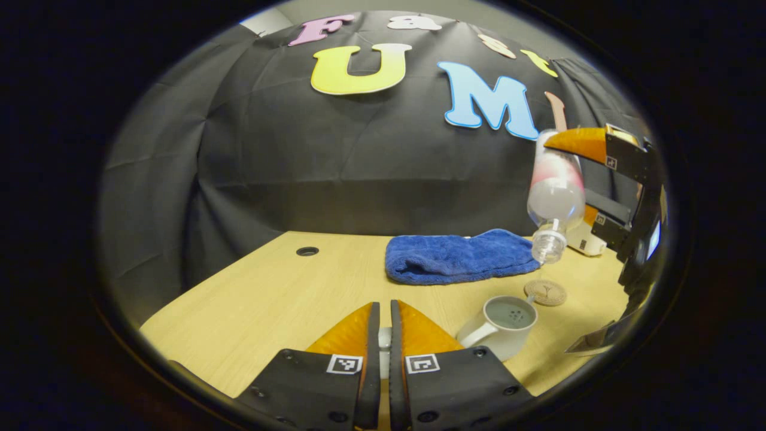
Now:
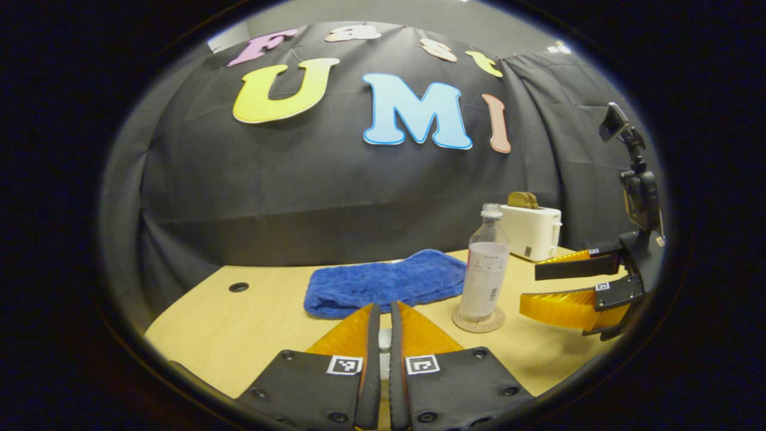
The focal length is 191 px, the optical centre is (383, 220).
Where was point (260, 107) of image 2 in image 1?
[341, 81]
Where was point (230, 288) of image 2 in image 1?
[297, 252]
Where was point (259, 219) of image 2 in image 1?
[337, 186]
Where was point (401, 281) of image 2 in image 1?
[479, 252]
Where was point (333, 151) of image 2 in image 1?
[417, 127]
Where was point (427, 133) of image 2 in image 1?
[501, 121]
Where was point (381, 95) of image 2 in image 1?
[457, 81]
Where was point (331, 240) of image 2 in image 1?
[408, 212]
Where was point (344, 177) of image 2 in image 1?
[427, 153]
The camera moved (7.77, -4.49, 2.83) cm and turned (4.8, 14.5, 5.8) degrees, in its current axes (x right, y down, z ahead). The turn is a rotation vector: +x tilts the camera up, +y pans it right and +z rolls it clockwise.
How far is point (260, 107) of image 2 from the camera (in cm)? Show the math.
In image 1: (341, 81)
Lens distortion: too large to triangulate
Depth by eye ≈ 38.7 cm
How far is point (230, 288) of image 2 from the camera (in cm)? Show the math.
In image 1: (297, 252)
Lens distortion: too large to triangulate
Depth by eye ≈ 34.0 cm
